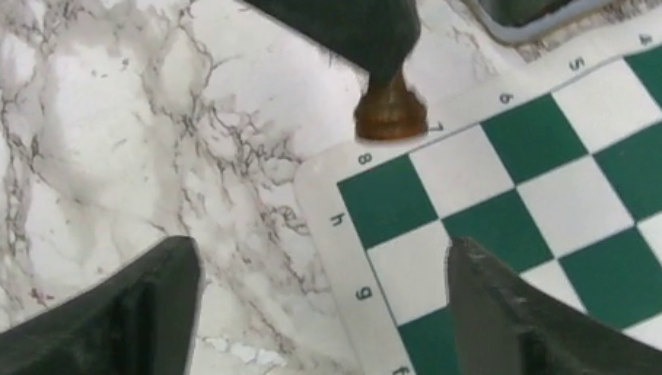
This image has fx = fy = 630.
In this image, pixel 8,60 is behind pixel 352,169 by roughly 3.2 inches.
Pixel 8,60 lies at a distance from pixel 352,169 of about 9.2 inches.
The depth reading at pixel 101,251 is 12.6 inches.
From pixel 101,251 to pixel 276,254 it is 3.6 inches.
